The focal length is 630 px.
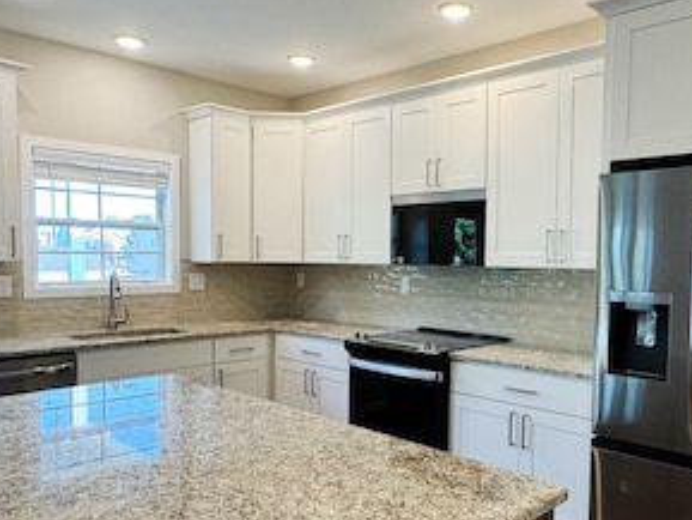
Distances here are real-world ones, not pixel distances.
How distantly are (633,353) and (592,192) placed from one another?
0.97 m

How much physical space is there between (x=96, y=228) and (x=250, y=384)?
1.42m

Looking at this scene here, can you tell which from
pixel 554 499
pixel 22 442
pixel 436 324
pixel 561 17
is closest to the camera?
pixel 554 499

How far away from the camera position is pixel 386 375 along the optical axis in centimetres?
354

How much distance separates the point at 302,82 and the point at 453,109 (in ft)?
5.15

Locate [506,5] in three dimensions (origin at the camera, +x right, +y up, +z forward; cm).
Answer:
(85, 129, 319)

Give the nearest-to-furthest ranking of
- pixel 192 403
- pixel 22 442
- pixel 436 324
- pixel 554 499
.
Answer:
pixel 554 499 < pixel 22 442 < pixel 192 403 < pixel 436 324

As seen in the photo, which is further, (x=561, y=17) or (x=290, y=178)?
(x=290, y=178)

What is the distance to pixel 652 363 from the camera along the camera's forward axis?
2244 mm

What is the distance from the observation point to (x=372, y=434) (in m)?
1.72

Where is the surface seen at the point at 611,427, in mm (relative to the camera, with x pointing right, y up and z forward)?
(1064, -666, 2337)

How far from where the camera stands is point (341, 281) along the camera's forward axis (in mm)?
4853

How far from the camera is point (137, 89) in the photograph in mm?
4445

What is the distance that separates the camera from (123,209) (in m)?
4.44

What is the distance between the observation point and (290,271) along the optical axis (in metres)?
5.26

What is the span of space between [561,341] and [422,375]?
2.69 ft

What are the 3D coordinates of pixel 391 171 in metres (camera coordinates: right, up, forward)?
(0.32, 0.55, 4.01)

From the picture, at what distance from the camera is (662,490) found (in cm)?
219

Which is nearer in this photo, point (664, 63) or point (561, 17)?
point (664, 63)

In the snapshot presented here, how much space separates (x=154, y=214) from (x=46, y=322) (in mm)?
995

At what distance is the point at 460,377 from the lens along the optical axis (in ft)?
10.5

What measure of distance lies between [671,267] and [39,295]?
357 centimetres

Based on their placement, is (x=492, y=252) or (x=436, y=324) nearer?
(x=492, y=252)
